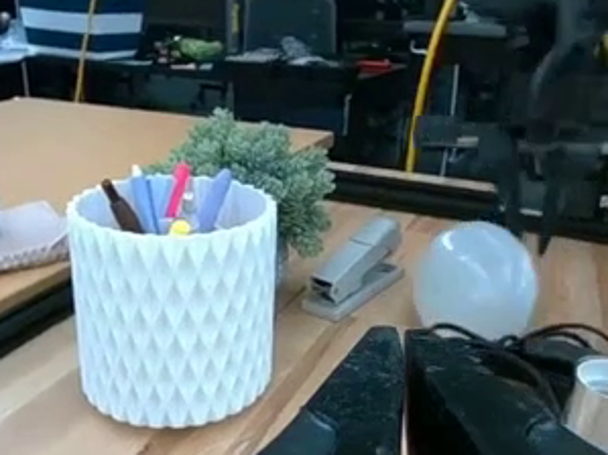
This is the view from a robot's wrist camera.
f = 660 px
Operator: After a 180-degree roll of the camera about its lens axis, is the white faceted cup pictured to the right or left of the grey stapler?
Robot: Right.
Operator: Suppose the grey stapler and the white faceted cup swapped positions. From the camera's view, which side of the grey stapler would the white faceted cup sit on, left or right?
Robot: Right.
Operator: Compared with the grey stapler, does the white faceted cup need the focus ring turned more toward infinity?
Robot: No.
